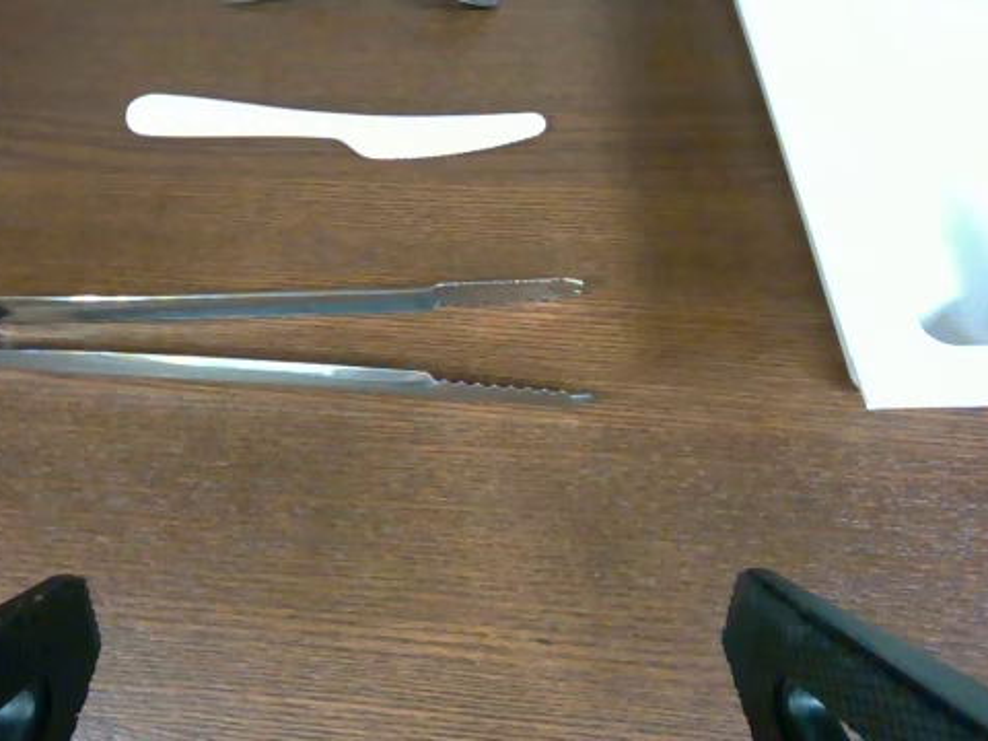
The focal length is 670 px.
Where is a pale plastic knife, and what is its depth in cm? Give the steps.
Location: (387, 136)
Endpoints: (126, 118), (520, 140)
Apparent span = √((520 − 126)² + (140 − 118)²) = 395 px
Actual span ≈ 17.0 cm
Distance from the camera = focal length × actual span / apparent span = 670 × 17.0 / 395 = 28.8 cm
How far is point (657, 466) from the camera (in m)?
0.20
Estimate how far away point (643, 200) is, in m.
0.24
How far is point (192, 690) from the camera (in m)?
0.18
